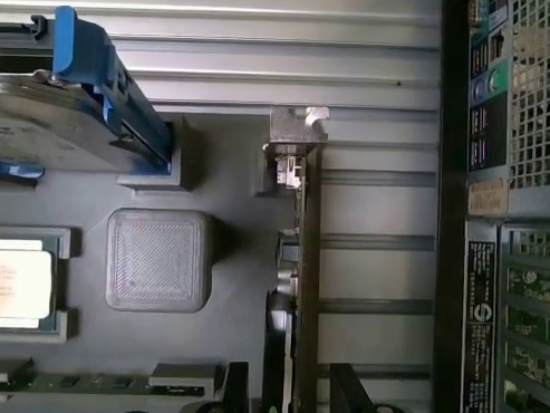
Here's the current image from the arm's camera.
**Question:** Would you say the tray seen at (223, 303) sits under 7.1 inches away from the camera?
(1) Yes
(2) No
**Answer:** (2)

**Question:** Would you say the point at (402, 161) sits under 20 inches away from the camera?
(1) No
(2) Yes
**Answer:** (2)

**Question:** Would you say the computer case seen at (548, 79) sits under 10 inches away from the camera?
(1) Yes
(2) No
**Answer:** (1)

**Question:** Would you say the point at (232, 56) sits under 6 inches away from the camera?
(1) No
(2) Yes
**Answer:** (1)

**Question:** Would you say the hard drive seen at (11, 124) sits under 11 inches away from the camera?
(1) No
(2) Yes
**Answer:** (2)

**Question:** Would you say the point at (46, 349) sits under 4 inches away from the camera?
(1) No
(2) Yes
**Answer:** (1)

